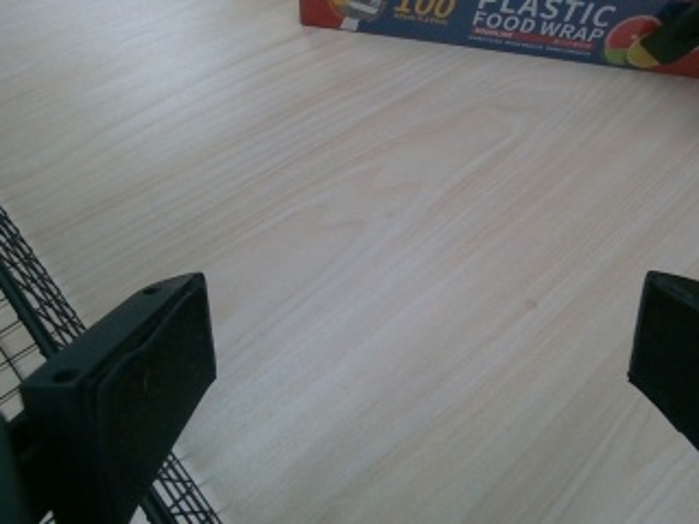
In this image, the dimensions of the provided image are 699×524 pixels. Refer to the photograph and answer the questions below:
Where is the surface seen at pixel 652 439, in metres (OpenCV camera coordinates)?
(0.134, 0.079, 0.202)

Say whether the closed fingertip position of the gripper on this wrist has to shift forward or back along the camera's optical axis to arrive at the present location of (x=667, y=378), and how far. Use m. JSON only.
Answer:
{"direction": "back", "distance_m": 0.030}

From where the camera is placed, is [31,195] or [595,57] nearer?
[31,195]

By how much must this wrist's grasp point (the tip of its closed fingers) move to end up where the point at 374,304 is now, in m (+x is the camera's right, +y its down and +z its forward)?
(-0.004, 0.013, 0.111)

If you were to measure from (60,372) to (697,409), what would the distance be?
0.320ft

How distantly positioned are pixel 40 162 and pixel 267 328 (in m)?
0.147

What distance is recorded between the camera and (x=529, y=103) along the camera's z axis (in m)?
0.290

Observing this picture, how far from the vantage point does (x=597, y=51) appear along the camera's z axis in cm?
30.4

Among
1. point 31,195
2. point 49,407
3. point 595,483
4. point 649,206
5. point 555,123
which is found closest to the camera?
point 49,407

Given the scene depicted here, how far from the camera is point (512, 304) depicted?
0.228m

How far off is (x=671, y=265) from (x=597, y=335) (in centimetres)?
6.6

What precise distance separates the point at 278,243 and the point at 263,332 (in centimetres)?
4.6

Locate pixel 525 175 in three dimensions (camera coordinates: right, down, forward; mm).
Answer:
(100, -49, 265)

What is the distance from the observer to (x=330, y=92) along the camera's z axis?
28.3cm

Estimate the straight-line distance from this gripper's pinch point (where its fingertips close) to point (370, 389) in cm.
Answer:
10.5

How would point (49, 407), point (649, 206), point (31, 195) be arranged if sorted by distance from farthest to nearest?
point (649, 206), point (31, 195), point (49, 407)

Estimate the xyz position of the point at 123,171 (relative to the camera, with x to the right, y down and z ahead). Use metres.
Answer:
(-0.115, -0.046, 0.248)

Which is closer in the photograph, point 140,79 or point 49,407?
point 49,407

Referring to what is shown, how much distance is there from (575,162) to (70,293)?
0.273 m

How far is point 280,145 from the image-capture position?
0.263 metres

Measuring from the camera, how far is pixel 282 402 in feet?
0.662

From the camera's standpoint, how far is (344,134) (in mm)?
269

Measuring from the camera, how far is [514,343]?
219mm

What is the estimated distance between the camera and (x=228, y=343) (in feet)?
0.695

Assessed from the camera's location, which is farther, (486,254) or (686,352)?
(486,254)

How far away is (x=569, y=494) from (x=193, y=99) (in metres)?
0.272

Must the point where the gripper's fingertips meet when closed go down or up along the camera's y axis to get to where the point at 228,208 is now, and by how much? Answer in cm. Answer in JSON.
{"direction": "up", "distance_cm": 3.5}
